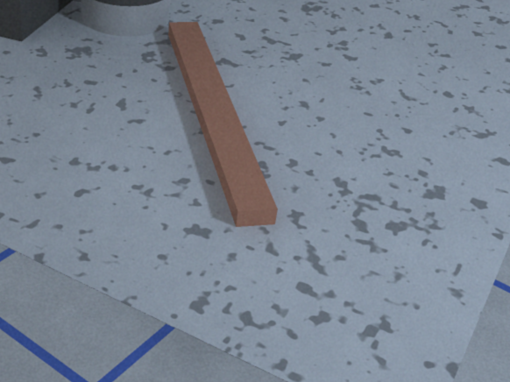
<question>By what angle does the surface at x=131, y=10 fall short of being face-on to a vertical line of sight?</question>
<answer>around 89 deg</answer>
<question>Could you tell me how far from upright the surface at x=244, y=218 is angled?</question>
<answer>around 0 deg</answer>
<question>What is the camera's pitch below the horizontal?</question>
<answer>around 36 deg</answer>
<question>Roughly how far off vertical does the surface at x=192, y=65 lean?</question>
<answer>around 90 deg</answer>
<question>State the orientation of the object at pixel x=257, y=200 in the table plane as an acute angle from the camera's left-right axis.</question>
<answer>around 76 deg</answer>
